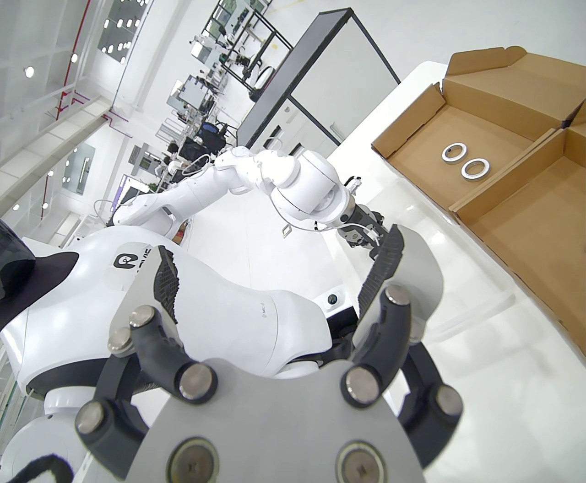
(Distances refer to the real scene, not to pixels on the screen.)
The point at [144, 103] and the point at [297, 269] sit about 5.13 m from each other.
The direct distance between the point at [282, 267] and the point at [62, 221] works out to 5.77 m.
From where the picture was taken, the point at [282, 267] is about 2.05 m away.
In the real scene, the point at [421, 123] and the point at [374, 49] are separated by 0.52 m, point to point.
